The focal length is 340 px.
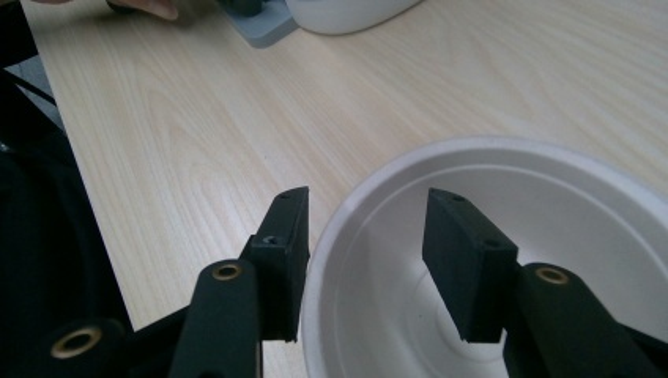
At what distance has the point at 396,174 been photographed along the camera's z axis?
0.137 meters

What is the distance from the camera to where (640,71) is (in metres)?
0.183

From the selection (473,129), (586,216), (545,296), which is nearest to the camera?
(545,296)

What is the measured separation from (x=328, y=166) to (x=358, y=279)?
0.075 m

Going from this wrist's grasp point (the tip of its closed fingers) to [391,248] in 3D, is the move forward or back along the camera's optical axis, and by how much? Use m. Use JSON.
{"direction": "forward", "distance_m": 0.038}

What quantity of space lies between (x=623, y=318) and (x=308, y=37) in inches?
9.06

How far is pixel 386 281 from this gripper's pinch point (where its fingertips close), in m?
0.055

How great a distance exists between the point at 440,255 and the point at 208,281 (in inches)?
2.24

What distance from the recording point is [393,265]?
153 millimetres

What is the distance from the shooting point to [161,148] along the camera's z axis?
0.225 metres

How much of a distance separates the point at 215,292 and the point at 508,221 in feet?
0.436

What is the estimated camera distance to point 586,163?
0.409ft

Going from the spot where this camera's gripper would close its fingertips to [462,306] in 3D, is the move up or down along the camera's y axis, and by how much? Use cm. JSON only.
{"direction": "down", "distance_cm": 2.0}

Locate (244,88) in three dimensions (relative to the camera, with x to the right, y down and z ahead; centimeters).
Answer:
(-6.0, -6.8, 23.2)

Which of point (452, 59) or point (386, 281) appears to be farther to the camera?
point (452, 59)

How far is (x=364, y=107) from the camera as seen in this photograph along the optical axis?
0.678ft

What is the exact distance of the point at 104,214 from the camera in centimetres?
21.1

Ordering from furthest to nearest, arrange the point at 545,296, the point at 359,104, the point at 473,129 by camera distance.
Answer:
1. the point at 359,104
2. the point at 473,129
3. the point at 545,296

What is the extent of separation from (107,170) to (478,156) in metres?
0.226

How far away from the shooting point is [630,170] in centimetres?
16.3

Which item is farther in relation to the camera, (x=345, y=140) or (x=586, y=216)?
(x=345, y=140)

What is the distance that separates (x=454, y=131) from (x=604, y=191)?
0.262ft

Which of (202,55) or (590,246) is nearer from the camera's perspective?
(590,246)

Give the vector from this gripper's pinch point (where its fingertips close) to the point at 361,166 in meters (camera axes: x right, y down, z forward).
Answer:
(0.007, -0.019, 0.079)

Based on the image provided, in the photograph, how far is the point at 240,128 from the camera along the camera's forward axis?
21.9 cm

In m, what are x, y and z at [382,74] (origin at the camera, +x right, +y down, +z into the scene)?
(0.030, -0.072, 0.214)

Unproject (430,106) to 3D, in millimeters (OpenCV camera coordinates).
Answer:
(56, -48, 198)
